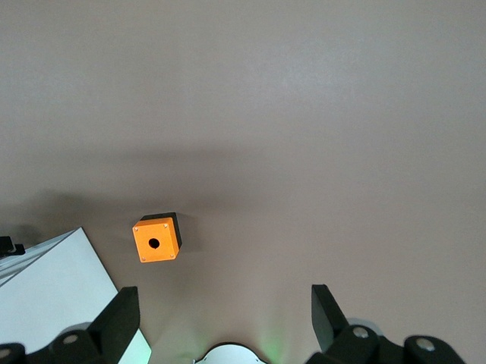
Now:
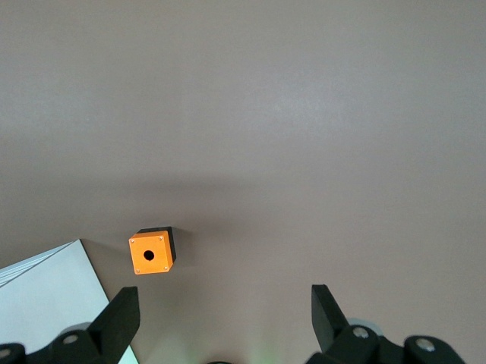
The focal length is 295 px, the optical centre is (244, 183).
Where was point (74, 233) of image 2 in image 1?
[75, 220]
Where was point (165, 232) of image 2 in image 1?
[170, 219]
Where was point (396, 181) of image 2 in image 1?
[410, 160]
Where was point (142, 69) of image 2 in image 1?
[136, 43]
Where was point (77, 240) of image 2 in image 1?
[79, 227]
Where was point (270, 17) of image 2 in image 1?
out of view
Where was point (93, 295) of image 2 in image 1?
[99, 283]
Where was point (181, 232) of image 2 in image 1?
[185, 217]
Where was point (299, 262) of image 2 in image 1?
[308, 245]
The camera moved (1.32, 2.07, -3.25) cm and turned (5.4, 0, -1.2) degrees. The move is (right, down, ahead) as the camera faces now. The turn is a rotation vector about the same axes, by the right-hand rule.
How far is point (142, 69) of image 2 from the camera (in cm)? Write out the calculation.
Same point in image 1: (136, 43)
Lens distortion: small
Corrected for the turn = (136, 43) rotated by (-5.4, 0, 1.2) degrees = (143, 74)
Parallax in y = 74 - 69 = 5 px, too small to triangulate
Estimated depth ≈ 59.9 cm
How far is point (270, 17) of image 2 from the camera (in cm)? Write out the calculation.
Same point in image 1: out of view, so can't triangulate
Estimated depth ≈ 57.3 cm
